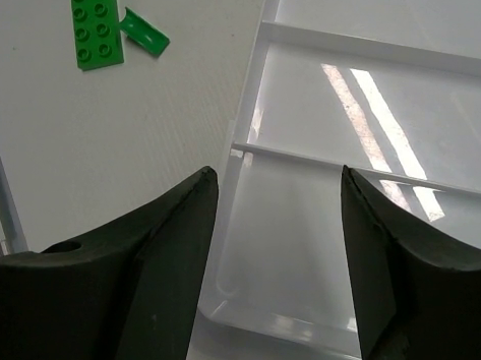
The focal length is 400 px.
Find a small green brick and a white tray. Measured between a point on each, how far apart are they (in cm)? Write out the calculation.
Small green brick: at (95, 10), depth ≈ 29.4 cm
White tray: at (442, 61), depth ≈ 27.0 cm
Difference in the image plane ≈ 25.3 cm
Depth difference = 29.4 − 27.0 = 2.4 cm
Total distance = √(difference in the image plane² + depth difference²) = √(25.3² + 2.4²) = 25.4 cm
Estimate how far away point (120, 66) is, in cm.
29.6
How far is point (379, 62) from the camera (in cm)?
27.6
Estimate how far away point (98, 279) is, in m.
0.060
